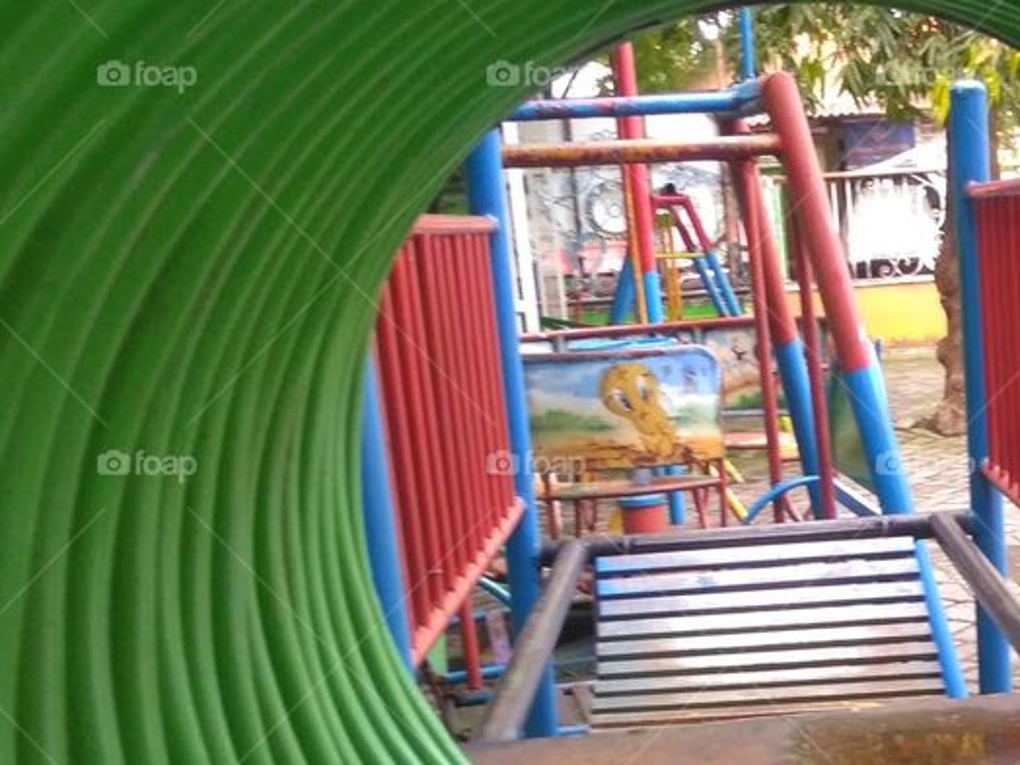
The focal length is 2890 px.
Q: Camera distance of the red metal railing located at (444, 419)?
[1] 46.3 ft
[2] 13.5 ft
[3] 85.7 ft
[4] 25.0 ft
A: 2
